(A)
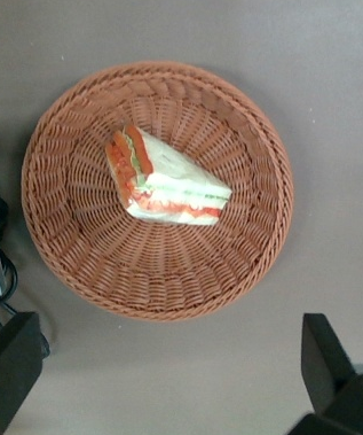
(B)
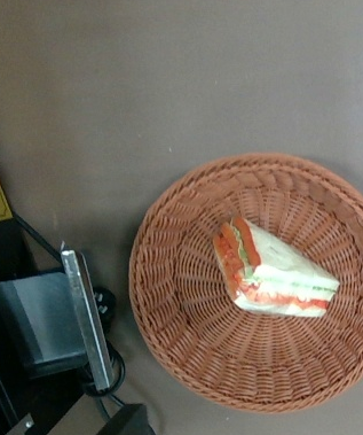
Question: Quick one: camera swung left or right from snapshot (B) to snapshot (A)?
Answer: Right

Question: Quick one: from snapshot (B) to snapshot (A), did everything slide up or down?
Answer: Up

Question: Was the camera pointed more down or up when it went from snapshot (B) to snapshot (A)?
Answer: Down

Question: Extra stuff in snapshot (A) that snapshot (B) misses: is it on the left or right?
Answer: Right

